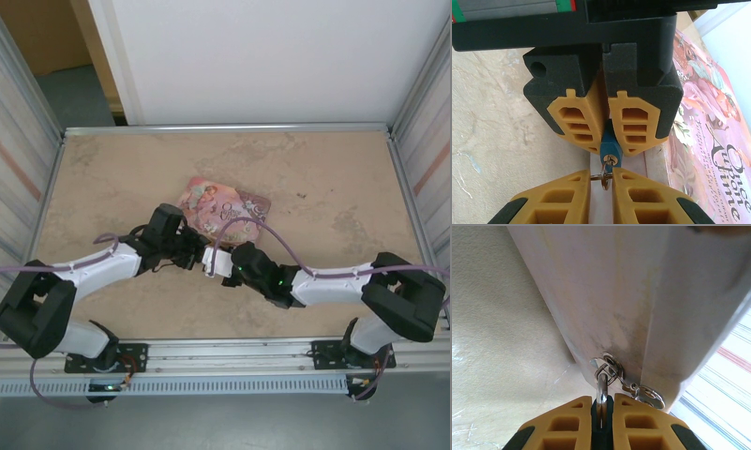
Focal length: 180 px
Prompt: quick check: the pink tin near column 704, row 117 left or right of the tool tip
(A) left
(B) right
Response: B

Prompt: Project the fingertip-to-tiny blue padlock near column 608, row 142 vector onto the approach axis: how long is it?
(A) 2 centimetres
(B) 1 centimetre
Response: B

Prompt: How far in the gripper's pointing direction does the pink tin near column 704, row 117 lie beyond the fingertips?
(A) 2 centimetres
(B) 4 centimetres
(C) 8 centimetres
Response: C

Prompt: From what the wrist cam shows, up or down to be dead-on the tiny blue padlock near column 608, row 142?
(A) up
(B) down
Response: A

